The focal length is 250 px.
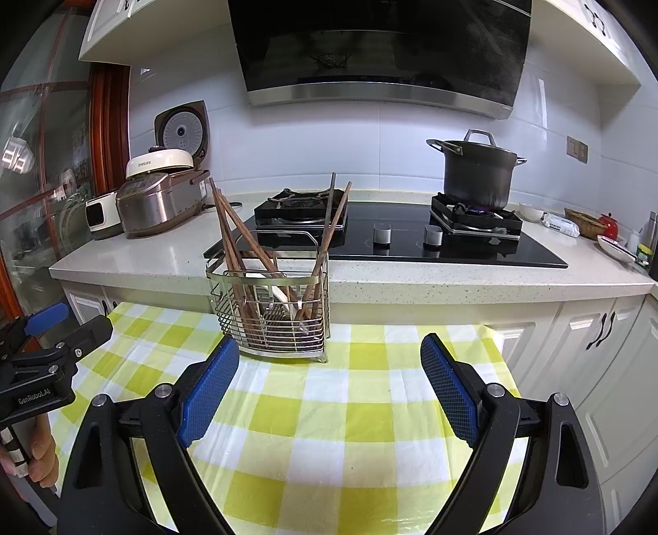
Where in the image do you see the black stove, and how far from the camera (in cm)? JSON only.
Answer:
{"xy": [411, 243], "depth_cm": 48.3}

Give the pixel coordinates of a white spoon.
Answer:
[284,296]

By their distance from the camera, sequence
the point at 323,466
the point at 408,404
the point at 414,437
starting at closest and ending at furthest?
1. the point at 323,466
2. the point at 414,437
3. the point at 408,404

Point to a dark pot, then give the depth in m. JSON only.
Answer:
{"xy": [477, 173], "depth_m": 0.487}

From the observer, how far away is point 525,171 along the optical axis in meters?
0.759

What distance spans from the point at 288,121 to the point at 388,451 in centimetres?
95.6

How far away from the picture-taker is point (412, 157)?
2.663 feet

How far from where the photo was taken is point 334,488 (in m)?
0.187

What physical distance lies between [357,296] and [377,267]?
0.209 ft

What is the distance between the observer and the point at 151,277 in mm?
409

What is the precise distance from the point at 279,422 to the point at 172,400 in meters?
0.235

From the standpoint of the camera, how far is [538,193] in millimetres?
787

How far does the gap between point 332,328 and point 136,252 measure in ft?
1.773

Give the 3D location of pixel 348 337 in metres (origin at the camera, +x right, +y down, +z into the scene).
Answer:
(0.028, 0.106, 0.403)

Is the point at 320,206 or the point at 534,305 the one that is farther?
the point at 320,206

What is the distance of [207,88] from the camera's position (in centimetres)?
72.5

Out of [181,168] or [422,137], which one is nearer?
[181,168]

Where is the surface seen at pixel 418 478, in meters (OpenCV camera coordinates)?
(0.091, 0.215, 0.188)

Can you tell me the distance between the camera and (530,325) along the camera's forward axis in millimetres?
407

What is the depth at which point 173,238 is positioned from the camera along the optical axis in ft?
1.967
